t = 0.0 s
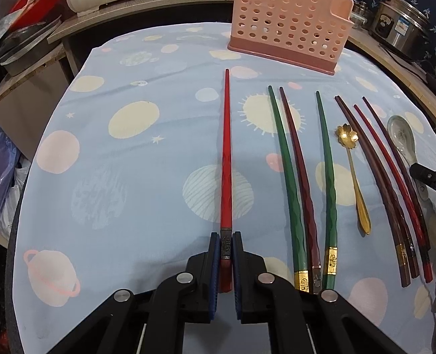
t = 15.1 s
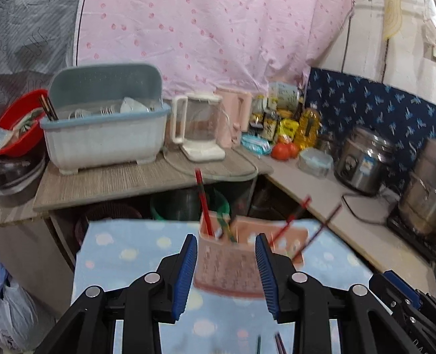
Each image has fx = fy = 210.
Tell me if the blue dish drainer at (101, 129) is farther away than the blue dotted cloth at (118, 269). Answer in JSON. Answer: {"value": true}
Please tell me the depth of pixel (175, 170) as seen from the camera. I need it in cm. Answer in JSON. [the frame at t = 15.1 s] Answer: {"value_cm": 63.0}
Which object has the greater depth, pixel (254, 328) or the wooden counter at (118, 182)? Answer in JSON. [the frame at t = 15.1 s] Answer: {"value": "wooden counter at (118, 182)"}
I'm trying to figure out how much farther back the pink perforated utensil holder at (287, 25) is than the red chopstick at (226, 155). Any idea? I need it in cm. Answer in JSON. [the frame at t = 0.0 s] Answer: {"value_cm": 6.9}
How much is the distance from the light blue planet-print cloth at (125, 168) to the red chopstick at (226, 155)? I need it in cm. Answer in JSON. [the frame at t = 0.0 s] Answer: {"value_cm": 8.1}
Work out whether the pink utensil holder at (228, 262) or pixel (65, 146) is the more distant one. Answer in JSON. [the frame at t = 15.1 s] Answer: {"value": "pixel (65, 146)"}
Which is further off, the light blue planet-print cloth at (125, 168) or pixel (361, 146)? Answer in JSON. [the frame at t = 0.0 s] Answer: {"value": "pixel (361, 146)"}
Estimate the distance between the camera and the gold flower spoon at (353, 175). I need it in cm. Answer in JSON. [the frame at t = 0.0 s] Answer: {"value_cm": 16.2}
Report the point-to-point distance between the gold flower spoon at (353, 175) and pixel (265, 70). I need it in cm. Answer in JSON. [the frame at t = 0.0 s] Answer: {"value_cm": 18.3}
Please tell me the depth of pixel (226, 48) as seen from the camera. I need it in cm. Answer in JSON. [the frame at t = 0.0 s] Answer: {"value_cm": 28.7}
